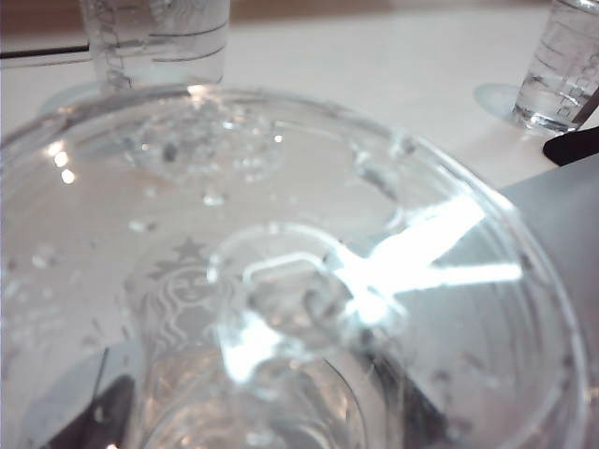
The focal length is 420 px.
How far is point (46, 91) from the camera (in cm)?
31.2
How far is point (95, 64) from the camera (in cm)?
22.9
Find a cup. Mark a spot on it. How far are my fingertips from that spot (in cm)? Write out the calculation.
Where the fingertips would meet: at (265, 395), depth ≈ 9.5 cm
Cup: at (146, 42), depth ≈ 21.0 cm
Forward = object depth - fingertip depth = 21.0 - 9.5 = 11.5 cm
Right of the fingertips ≈ -7.0 cm
Down from the fingertips ≈ -12.8 cm
Total distance = √(forward² + right² + down²) = √(11.5² + (-7.0)² + (-12.8)²) = 18.6 cm
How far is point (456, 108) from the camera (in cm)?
39.7
